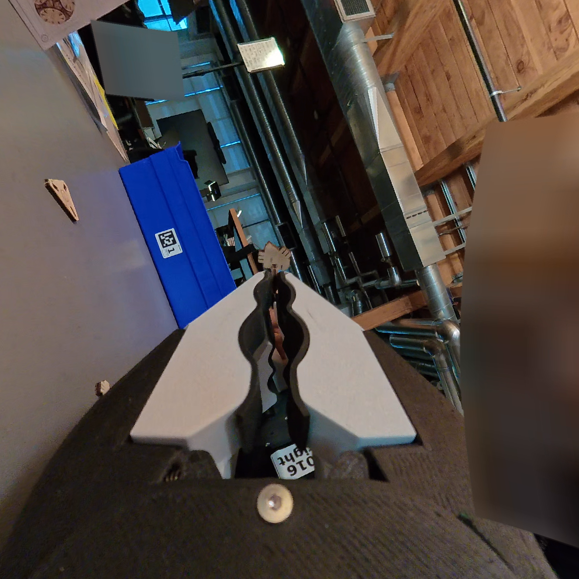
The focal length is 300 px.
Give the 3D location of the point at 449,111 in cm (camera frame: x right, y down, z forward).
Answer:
(152.8, -169.1, 296.7)

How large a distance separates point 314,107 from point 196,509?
534.1cm

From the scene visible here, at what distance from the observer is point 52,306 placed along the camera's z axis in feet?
0.430

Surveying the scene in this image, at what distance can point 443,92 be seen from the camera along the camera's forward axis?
9.733ft

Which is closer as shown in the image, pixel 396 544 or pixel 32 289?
pixel 396 544

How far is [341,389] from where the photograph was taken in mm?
75

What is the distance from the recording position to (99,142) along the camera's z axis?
389 millimetres

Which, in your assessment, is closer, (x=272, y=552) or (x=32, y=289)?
(x=272, y=552)

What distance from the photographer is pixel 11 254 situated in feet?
0.384

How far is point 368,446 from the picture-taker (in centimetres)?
6.2

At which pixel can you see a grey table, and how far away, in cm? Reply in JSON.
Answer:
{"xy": [2, 291], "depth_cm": 10.3}

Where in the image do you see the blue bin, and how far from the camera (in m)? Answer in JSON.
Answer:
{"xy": [174, 238], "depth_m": 0.453}

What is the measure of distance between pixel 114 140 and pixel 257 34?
19.109 ft

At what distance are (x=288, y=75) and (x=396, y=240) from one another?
152.76 inches

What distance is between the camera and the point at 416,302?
328.4cm

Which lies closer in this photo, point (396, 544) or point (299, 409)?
point (396, 544)

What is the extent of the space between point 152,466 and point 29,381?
0.076 metres

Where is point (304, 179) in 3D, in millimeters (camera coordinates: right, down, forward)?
(245, -1824, 5053)

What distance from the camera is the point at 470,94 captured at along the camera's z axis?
2740 mm
